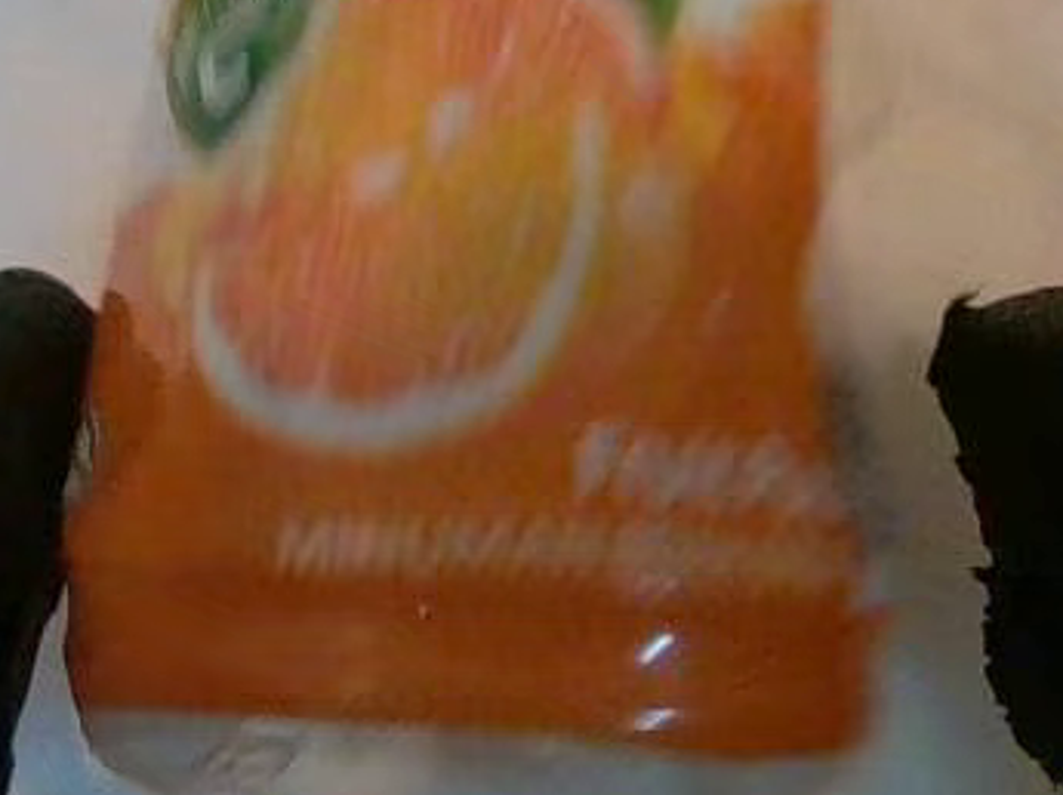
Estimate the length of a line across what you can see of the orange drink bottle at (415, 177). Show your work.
Physical span ≈ 4.6 cm
Edge pixels: (140, 177), (821, 177)
Apparent span = 821 - 140 = 681 px
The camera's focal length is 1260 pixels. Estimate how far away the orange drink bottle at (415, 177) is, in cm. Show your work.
Distance = focal length × physical span / apparent span = 1260 × 4.6 / 681 = 8.5 cm
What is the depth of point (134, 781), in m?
0.08
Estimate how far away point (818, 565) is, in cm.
7.6
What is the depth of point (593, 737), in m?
0.07
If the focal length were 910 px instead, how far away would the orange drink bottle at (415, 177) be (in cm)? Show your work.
Distance = focal length × physical span / apparent span = 910 × 4.6 / 681 = 6.1 cm
